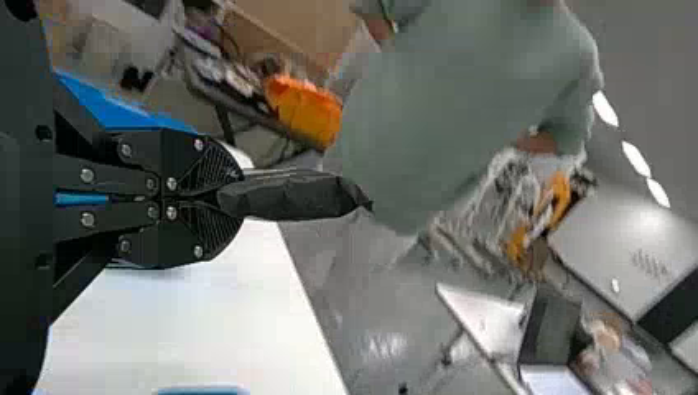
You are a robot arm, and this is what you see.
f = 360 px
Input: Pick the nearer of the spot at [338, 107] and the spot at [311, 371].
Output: the spot at [311, 371]
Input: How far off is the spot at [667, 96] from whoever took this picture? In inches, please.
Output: 146.3 inches
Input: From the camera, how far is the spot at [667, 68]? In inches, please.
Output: 130.2 inches
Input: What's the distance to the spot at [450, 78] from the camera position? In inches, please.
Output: 33.1 inches
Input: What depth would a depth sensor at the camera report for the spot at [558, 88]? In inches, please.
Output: 33.6 inches
